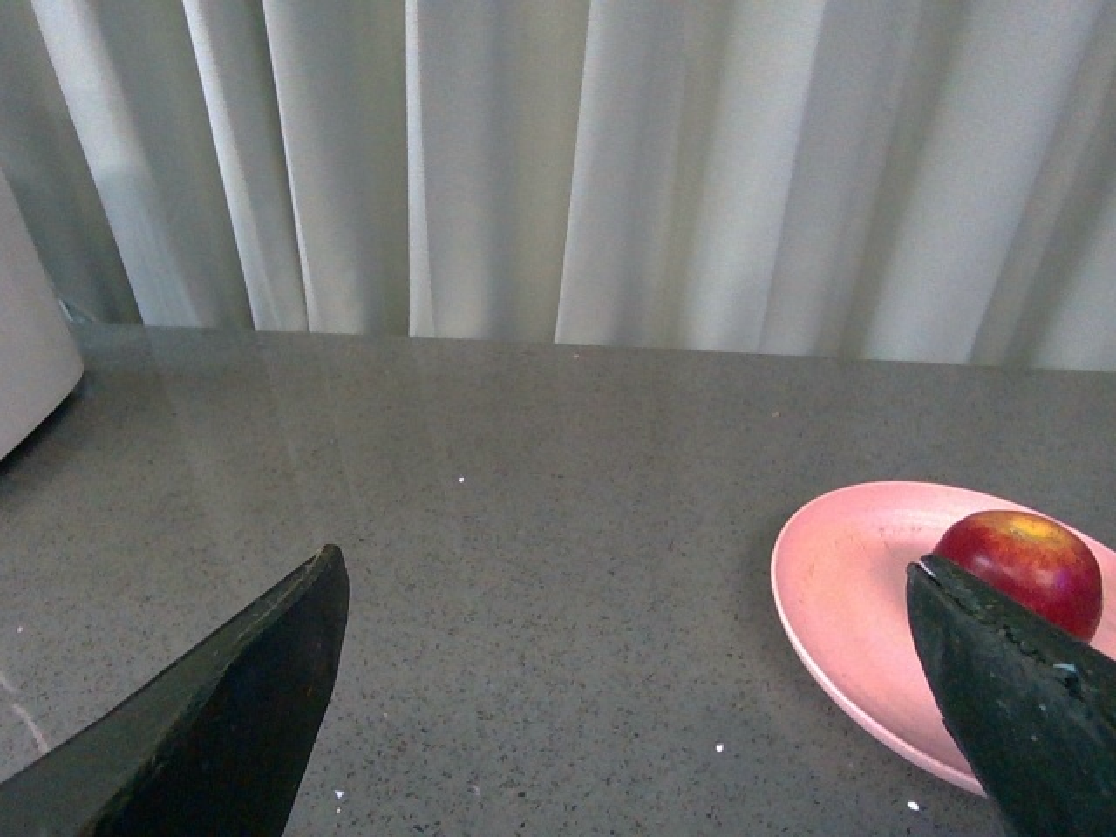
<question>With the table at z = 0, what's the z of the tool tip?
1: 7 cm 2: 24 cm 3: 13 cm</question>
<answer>2</answer>
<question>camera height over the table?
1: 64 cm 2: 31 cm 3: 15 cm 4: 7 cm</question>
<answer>2</answer>
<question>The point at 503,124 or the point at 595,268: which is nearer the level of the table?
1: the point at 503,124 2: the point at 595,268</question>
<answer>2</answer>
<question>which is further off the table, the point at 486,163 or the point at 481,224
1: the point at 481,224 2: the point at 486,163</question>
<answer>2</answer>
